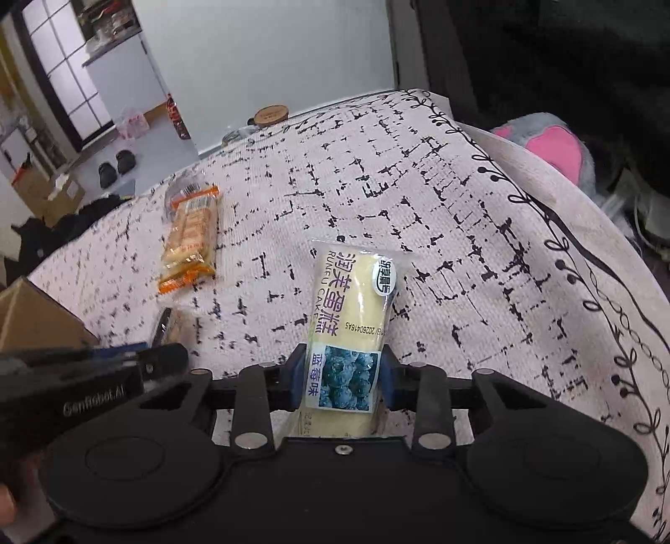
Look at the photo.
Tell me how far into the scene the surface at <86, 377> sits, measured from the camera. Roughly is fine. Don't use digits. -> seven centimetres
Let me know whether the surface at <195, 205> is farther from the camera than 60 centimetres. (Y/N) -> N
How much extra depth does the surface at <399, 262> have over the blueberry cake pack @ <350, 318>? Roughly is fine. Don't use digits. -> six centimetres
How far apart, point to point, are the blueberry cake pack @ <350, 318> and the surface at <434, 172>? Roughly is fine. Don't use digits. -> fourteen centimetres
